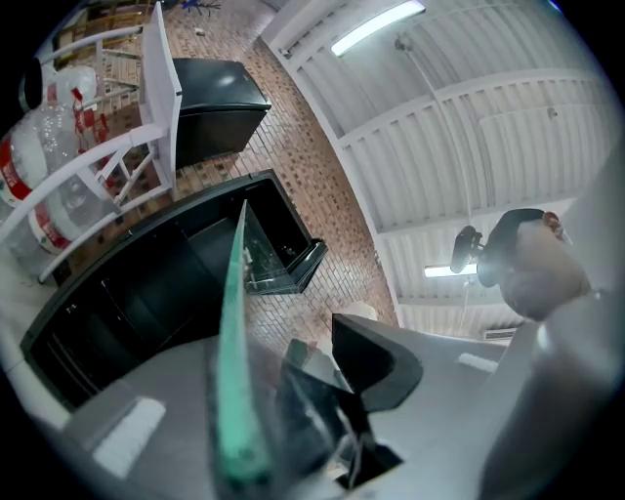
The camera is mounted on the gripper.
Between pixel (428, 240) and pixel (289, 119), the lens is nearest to pixel (289, 119).
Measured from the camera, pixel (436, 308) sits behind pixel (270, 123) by 5ft.
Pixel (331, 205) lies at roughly 5ft from the camera.
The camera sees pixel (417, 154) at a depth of 5ft.
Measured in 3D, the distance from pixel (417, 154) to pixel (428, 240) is 4ft.
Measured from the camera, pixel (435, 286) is 8ft away.
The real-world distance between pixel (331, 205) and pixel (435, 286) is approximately 8ft.
